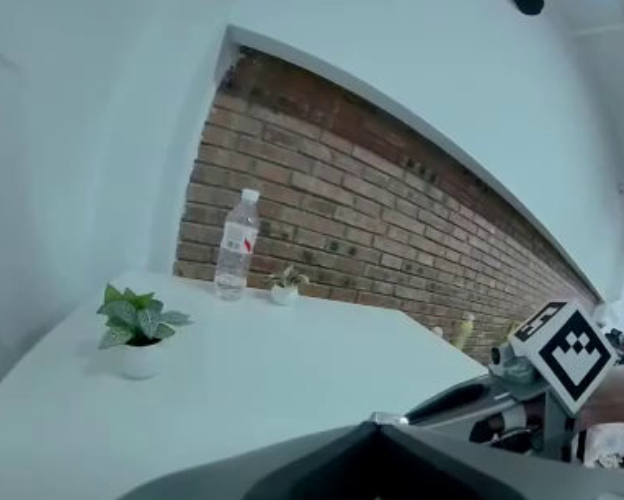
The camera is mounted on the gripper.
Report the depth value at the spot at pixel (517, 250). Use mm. About 1258 millimeters.
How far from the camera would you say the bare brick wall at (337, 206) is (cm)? About 88.4 centimeters.
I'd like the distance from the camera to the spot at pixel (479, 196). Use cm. I'd say 108.0 centimeters.
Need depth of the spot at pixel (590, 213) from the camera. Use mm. Its depth is about 1385 millimeters.
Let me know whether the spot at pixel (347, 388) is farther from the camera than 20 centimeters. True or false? true
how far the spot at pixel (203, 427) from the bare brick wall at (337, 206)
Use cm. The distance is about 78.5 centimeters.
